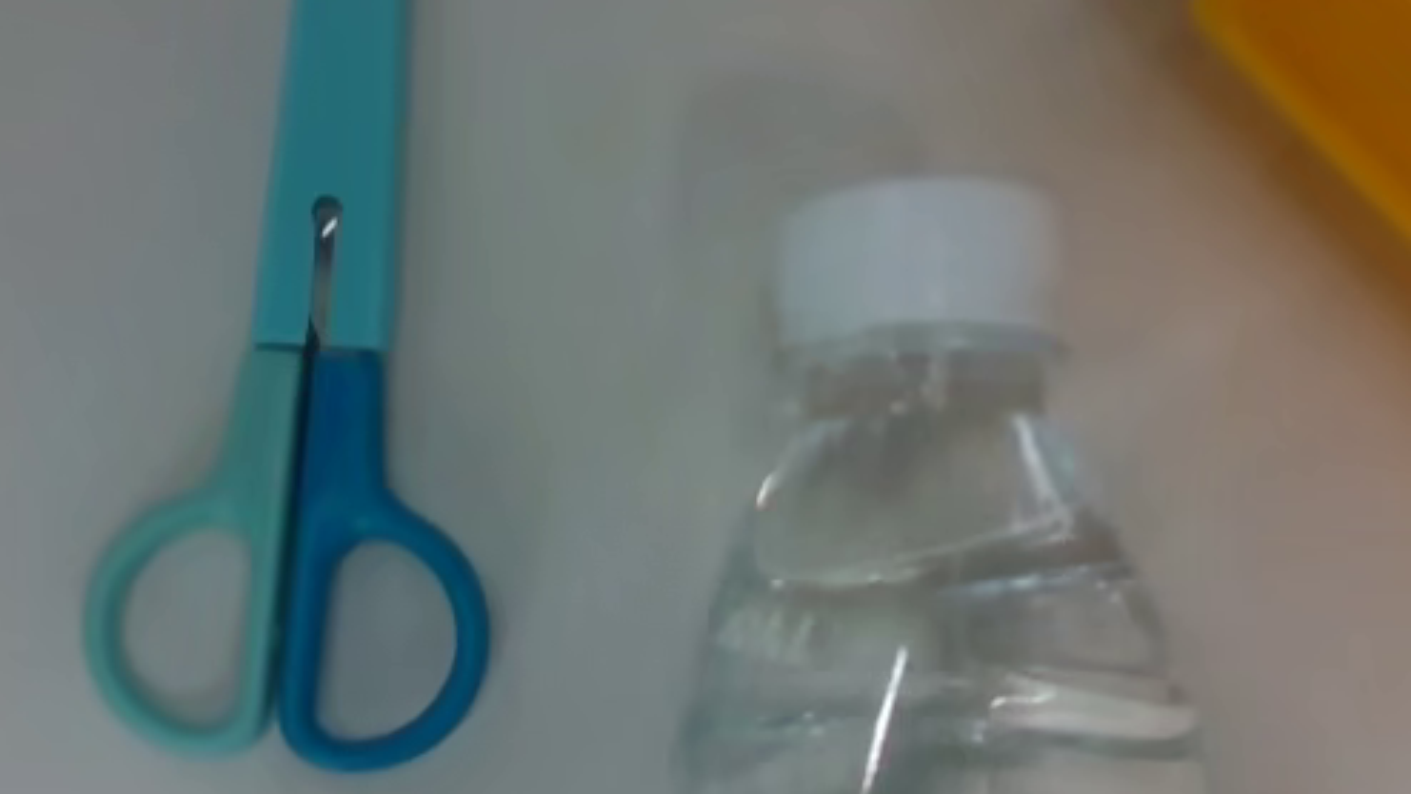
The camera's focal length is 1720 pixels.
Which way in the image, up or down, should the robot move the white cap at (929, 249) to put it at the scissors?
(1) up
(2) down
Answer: 2
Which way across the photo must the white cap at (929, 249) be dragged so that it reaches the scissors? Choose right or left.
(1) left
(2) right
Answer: 1
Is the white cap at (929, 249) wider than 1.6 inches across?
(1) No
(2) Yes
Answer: 1
